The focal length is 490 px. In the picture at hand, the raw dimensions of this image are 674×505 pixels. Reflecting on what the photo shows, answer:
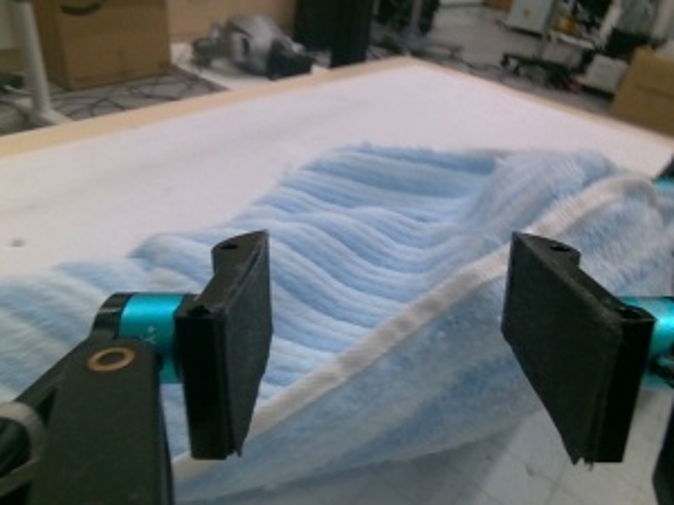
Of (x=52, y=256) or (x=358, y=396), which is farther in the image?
(x=52, y=256)

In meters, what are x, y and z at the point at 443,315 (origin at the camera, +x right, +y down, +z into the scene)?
(0.027, 0.016, 0.122)

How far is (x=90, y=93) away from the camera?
6.723 ft

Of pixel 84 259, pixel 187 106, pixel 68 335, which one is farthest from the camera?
pixel 187 106

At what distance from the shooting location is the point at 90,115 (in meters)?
1.867

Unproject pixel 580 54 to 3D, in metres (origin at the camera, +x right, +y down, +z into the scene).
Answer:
(1.681, -1.363, 3.309)

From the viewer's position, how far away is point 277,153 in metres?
0.351

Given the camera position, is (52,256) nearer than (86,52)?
Yes

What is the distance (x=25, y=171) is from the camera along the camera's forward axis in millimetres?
288

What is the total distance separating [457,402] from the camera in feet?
0.382

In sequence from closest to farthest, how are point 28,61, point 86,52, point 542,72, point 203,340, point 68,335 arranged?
point 203,340 < point 68,335 < point 28,61 < point 86,52 < point 542,72

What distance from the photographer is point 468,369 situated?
119 mm

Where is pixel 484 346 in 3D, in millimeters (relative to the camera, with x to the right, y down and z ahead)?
(37, 24, 122)

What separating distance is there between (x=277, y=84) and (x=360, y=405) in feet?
1.409

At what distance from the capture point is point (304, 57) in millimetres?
2329

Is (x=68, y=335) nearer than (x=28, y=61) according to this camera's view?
Yes

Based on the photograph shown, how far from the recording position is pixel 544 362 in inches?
3.28

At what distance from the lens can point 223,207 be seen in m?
0.282

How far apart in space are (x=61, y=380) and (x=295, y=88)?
1.475ft

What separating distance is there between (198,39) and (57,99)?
3.208ft

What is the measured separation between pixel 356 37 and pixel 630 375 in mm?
1524

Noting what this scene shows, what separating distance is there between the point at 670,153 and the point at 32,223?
534 millimetres

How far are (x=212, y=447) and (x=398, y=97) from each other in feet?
1.541
